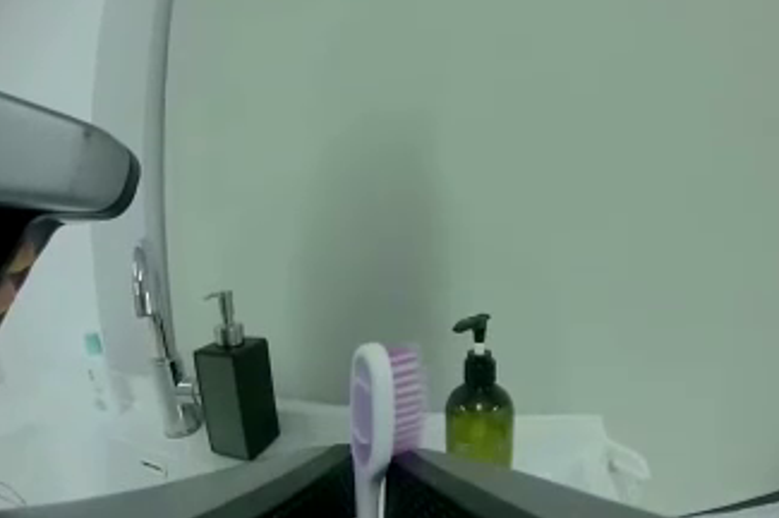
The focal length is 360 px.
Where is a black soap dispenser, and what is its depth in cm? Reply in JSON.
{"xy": [238, 365], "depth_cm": 36.7}
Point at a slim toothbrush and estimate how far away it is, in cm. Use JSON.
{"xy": [387, 372], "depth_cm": 9.7}
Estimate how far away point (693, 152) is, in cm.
42.8
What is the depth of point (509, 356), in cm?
54.1
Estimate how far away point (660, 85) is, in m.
0.428
